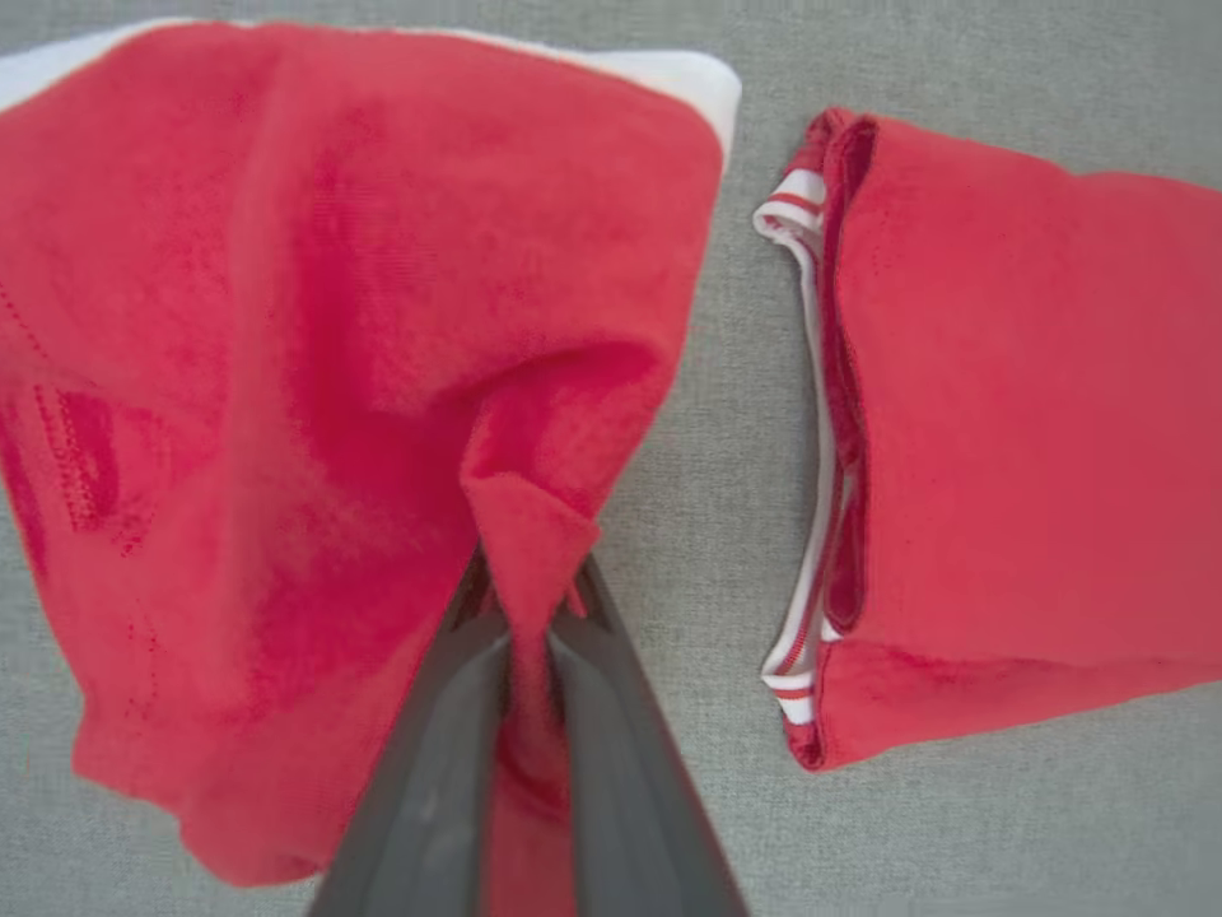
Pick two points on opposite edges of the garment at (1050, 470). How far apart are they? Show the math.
Real size ≈ 16.6 cm
Edges: (1044, 162), (1055, 714)
Size in the image = sqrt((1055 - 1044)^2 + (714 - 162)^2) = 552 px
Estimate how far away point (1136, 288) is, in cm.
17.4
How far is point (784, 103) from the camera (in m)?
0.195
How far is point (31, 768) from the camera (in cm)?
18.4
